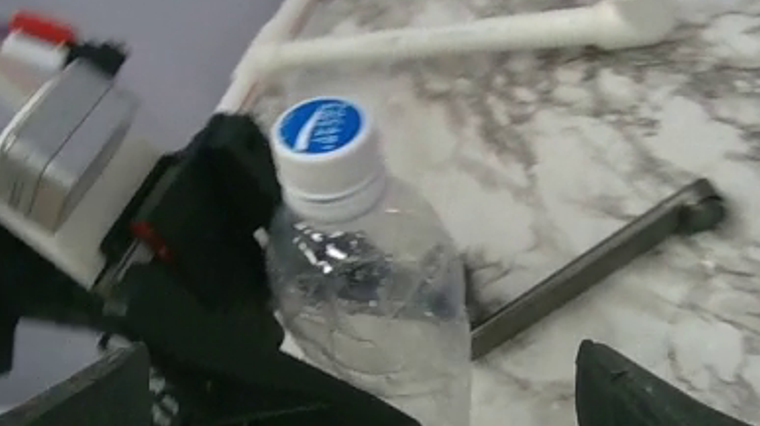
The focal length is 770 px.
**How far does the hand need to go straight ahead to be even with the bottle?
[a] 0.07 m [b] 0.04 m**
[a] 0.07 m

